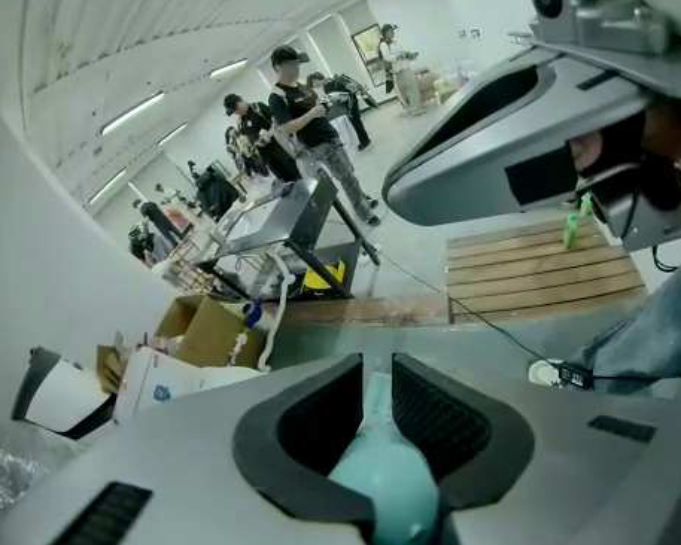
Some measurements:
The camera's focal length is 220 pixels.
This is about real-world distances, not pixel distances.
How far is the point at 276,197 from the point at 567,155? A rough figure will do. -> 1.5 meters.
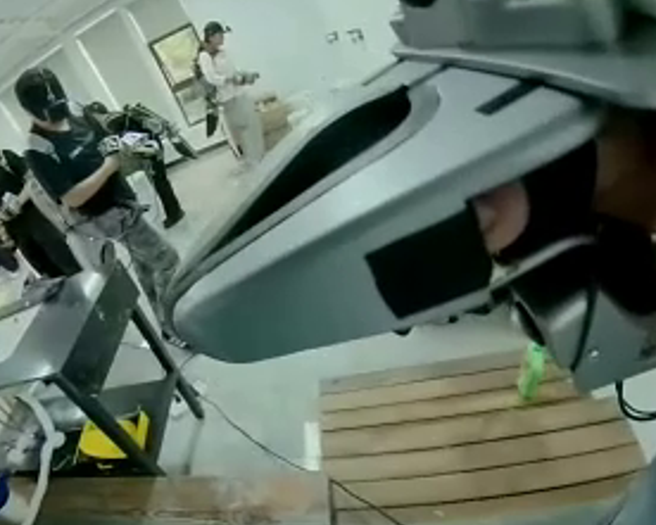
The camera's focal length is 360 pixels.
How far is the point at 226,148 from the point at 371,172? A rough figure will do. -> 6.2 meters.
